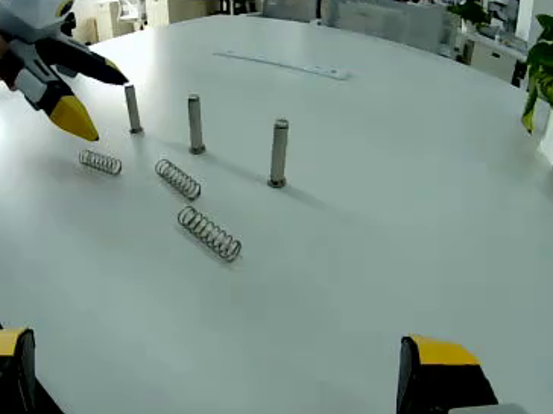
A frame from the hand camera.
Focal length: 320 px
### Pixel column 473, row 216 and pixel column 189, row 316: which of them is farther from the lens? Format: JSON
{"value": "pixel column 473, row 216"}

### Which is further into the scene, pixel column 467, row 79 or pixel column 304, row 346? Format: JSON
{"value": "pixel column 467, row 79"}

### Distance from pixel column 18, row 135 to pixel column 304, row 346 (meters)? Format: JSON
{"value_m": 0.423}

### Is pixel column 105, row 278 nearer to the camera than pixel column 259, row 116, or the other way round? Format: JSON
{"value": "pixel column 105, row 278"}

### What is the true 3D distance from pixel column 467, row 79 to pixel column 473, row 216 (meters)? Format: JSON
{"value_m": 0.618}

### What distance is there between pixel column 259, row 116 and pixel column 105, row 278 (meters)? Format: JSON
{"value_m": 0.270}

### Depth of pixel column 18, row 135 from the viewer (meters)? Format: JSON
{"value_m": 0.319}

